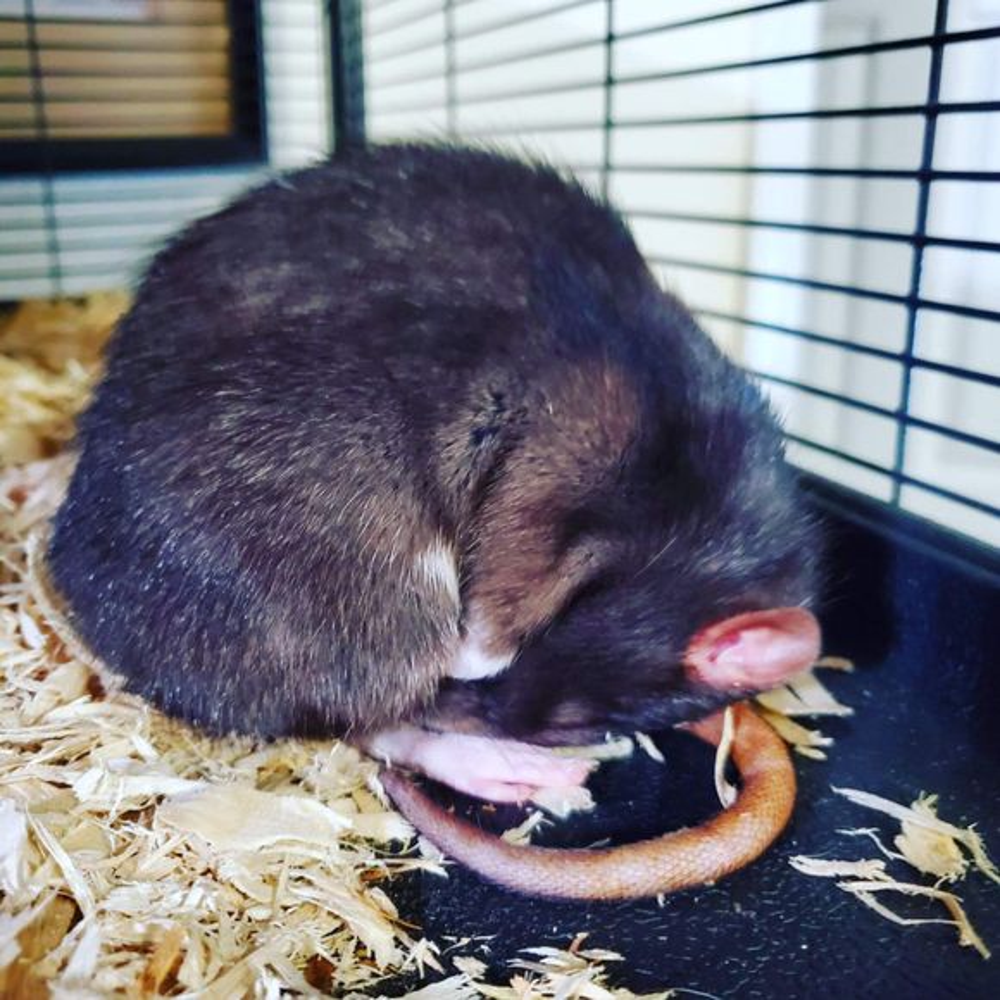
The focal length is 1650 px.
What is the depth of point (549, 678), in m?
0.268
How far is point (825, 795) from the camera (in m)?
0.273
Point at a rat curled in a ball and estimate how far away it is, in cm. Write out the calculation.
Location: (431, 476)
Endpoints: (90, 409), (814, 559)
Apparent size = √((814 − 90)² + (559 − 409)²) = 739 px
Physical size ≈ 12.0 cm
Depth = focal length × physical size / apparent size = 1650 × 12.0 / 739 = 26.8 cm
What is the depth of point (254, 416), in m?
0.259
